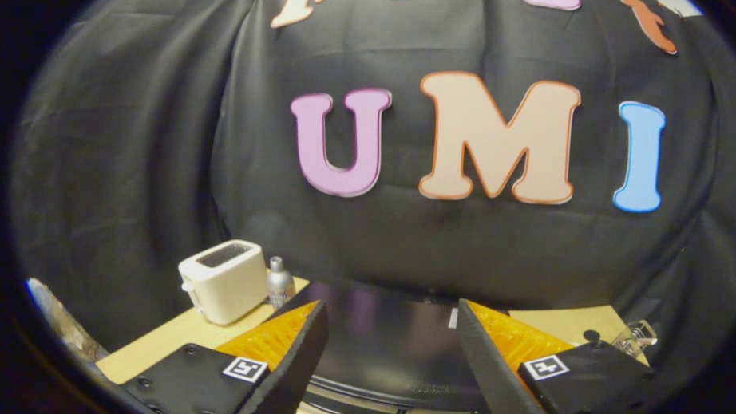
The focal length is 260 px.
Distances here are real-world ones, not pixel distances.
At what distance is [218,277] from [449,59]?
0.73 metres

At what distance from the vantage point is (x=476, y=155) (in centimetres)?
51.6

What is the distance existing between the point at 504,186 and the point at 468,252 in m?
0.20

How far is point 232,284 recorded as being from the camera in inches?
19.60

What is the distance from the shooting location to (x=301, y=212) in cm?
73.8

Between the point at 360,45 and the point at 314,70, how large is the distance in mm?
149

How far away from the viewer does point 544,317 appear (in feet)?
1.62

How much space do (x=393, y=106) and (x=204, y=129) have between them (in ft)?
2.08

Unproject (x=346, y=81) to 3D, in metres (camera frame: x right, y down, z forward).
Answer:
(-0.064, -0.360, 0.589)

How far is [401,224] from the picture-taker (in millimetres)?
631

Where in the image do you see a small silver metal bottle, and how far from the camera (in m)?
[278, 281], 0.506 m

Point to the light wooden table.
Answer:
(157, 346)

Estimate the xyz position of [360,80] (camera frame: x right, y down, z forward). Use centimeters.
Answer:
(-2.7, -35.6, 57.4)

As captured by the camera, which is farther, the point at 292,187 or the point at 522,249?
the point at 292,187

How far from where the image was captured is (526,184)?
1.607ft

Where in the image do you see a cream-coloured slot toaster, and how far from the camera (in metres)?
(225, 280), 0.479 metres

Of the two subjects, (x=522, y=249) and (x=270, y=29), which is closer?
(x=522, y=249)

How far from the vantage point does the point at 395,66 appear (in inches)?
20.97

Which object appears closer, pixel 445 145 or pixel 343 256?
pixel 445 145

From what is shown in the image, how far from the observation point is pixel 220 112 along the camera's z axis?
75.4 centimetres
